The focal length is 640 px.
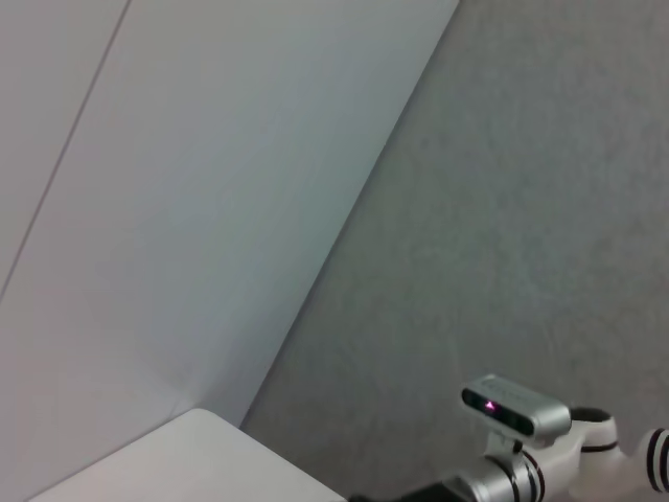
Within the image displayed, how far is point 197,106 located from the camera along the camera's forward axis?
46.9cm

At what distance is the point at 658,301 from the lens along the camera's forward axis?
936 mm

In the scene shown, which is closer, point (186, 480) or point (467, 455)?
point (186, 480)

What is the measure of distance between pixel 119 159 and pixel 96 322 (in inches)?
5.67

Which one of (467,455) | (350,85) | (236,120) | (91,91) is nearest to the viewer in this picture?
(91,91)

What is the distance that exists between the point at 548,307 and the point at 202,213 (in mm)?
617

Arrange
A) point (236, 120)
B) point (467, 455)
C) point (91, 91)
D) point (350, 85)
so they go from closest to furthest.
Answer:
point (91, 91)
point (236, 120)
point (350, 85)
point (467, 455)

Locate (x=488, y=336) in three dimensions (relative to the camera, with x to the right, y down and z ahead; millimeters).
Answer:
(252, 129, 1000)

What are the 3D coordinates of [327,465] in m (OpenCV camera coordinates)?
(0.000, 0.363, 1.094)

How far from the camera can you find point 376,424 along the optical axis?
1.064 metres

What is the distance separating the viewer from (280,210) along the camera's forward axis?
0.734 m

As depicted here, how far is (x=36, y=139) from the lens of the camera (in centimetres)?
34.5

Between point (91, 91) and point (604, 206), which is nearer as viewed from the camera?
point (91, 91)

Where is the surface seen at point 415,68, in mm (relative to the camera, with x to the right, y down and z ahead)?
(127, -269, 926)

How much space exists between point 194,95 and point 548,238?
0.662 metres

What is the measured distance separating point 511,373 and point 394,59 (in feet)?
1.687

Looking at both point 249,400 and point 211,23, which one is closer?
point 211,23

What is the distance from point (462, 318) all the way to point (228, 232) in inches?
19.73

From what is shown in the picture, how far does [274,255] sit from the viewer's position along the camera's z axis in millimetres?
794

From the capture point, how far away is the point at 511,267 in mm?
977

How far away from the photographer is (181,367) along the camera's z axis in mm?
705

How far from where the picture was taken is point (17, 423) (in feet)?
1.532

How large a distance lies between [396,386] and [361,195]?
319mm
